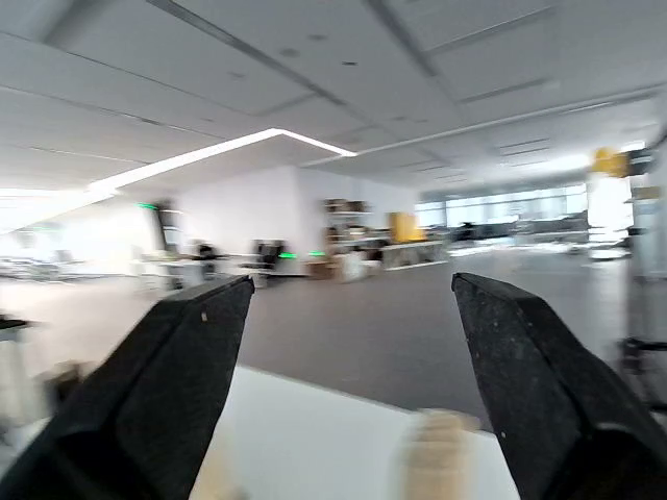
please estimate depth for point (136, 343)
roughly 5.9 centimetres
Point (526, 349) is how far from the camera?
roughly 6.3 centimetres
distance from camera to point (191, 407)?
roughly 6.7 centimetres
